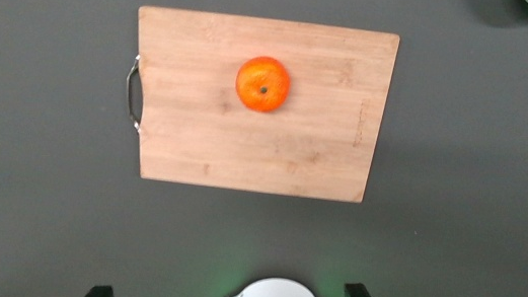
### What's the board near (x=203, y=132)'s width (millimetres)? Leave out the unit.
325

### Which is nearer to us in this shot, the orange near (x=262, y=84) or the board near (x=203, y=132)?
orange

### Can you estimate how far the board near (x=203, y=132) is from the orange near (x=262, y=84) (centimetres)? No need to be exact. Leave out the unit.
13

